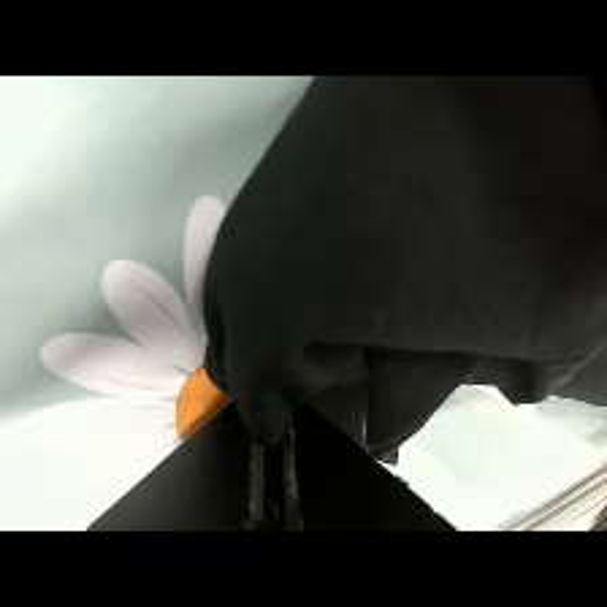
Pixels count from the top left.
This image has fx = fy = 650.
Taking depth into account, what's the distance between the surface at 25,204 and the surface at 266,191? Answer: 5.3 centimetres.
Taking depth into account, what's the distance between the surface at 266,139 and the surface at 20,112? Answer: 5.4 centimetres.
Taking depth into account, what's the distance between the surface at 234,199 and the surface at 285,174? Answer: 1.3 centimetres.
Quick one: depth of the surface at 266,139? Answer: 14.6 centimetres.
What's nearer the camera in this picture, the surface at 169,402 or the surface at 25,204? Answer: The surface at 25,204.
